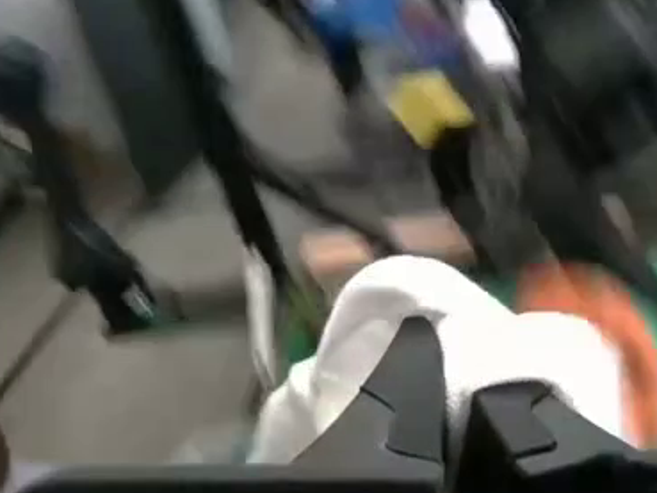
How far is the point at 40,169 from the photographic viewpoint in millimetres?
720

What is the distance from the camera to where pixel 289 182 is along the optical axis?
0.740 metres

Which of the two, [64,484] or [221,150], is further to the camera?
[221,150]

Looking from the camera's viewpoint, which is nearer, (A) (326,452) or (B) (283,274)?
(A) (326,452)

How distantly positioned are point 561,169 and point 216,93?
47.7cm

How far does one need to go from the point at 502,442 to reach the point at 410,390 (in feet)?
0.049

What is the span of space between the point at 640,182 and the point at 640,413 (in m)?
0.294

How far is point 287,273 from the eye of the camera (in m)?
0.750

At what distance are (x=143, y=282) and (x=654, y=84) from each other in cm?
70.1

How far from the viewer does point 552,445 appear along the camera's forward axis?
59 millimetres

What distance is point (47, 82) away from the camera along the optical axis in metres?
0.709

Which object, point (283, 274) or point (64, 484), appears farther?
point (283, 274)

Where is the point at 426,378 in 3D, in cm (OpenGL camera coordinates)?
(1.4, -1.8, -7.8)

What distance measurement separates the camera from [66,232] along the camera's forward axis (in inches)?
29.10

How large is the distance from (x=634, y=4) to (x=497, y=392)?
24.9 cm

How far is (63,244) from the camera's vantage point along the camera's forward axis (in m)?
0.742

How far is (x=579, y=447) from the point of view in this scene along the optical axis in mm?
58

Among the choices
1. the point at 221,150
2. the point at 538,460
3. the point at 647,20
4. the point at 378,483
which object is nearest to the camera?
the point at 378,483

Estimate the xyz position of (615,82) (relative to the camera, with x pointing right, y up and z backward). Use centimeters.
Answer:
(13.6, 7.8, -26.1)

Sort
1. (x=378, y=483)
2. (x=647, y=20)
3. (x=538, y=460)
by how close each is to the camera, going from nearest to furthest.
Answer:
(x=378, y=483) → (x=538, y=460) → (x=647, y=20)

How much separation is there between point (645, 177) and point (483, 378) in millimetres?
244

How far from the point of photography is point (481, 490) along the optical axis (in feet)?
0.234

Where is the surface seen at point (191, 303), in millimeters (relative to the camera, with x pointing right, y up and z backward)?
(-195, -83, -859)
